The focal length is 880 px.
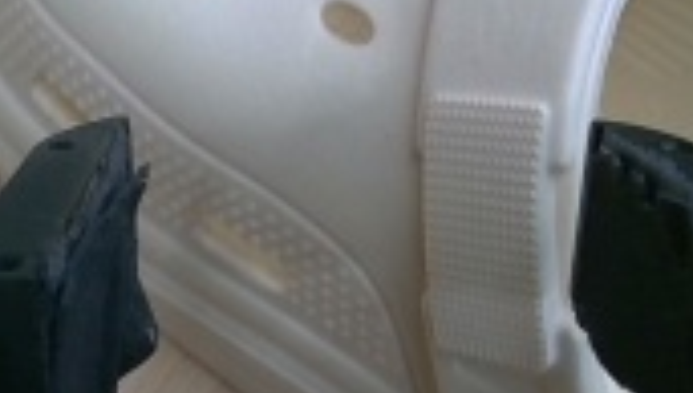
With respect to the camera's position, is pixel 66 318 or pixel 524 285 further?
pixel 524 285

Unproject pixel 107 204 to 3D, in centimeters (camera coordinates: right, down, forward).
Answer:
(-2.5, 0.1, 8.9)

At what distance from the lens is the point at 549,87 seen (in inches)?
3.69

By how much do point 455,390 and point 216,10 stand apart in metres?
0.066

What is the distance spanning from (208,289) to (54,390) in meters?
0.075

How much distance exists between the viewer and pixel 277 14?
0.129 m

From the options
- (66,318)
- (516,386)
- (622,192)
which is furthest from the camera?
(516,386)

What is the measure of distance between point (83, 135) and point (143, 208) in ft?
0.136

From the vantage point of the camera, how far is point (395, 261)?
5.09 inches

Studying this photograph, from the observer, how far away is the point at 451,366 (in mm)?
128

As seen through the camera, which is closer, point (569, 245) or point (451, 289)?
point (569, 245)

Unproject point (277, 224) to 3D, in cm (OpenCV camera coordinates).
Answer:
(-1.1, 0.4, 13.5)

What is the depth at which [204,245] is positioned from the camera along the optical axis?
0.460 feet

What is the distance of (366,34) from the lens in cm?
12.8

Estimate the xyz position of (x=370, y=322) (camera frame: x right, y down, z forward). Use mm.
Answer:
(3, 19, 138)

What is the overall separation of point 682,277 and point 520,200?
1.8 centimetres

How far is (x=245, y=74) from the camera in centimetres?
12.9

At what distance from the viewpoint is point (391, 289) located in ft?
0.434

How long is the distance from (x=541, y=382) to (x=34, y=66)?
91 millimetres

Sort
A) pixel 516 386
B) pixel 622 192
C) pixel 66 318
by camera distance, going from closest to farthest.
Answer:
pixel 66 318 → pixel 622 192 → pixel 516 386

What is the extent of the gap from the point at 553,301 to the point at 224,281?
0.204ft

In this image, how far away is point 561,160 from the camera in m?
0.093

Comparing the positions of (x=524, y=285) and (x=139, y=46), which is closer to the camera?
(x=524, y=285)
